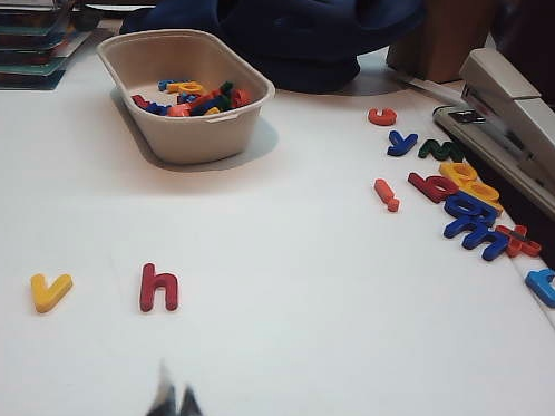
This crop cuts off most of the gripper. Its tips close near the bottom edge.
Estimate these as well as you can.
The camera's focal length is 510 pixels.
- Which way is the stapler at pixel (519, 127) from the gripper, left or right?
(A) left (B) right
- (B) right
- Is the stapler at pixel (519, 127) beyond where the jaws end up after a 20 cm advance along their pointing direction?
(A) No (B) Yes
- (B) Yes
